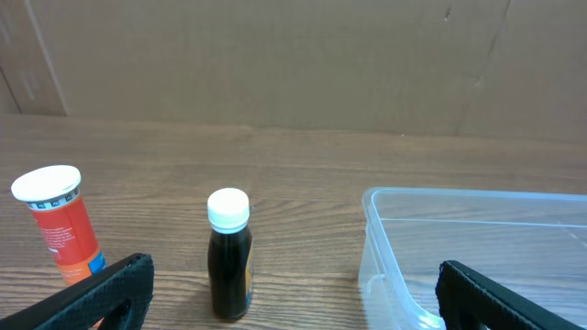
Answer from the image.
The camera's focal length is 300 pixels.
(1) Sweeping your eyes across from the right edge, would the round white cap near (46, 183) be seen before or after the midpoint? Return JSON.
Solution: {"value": "after"}
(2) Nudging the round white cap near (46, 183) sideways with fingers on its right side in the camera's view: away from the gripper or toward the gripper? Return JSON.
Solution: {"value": "away from the gripper"}
